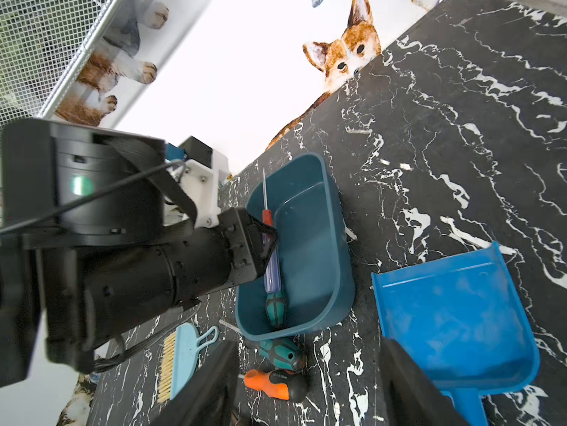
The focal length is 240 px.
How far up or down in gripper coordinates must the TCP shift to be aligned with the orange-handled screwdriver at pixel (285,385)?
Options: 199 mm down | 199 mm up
199 mm down
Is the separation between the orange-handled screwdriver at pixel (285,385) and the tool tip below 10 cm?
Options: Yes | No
No
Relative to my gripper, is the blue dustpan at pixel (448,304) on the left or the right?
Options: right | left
right
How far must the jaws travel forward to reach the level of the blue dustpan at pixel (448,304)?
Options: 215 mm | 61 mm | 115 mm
115 mm
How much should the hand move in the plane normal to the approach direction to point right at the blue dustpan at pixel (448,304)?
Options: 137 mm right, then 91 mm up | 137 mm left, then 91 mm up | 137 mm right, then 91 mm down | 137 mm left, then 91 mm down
137 mm right, then 91 mm down
